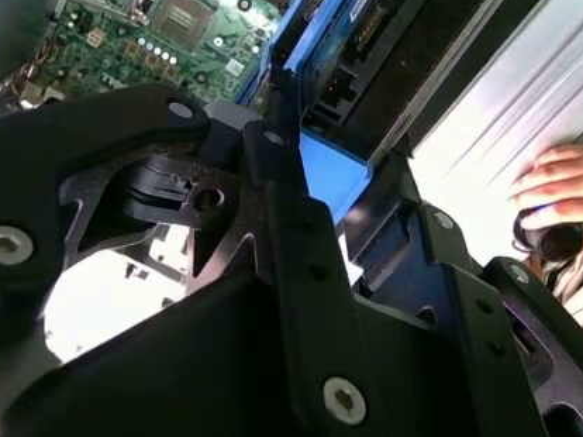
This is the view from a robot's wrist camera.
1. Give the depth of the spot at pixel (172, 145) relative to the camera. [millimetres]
Roughly 102 millimetres from the viewpoint.
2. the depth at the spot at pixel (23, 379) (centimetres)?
It's 6.6 centimetres away.
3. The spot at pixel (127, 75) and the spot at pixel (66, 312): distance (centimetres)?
30.9 centimetres or so.
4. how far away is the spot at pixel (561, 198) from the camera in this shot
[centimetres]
The camera is 48.9 centimetres from the spot at pixel (561, 198).
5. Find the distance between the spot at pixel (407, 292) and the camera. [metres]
Around 0.116 metres.
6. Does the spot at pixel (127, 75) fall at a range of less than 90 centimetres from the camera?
yes
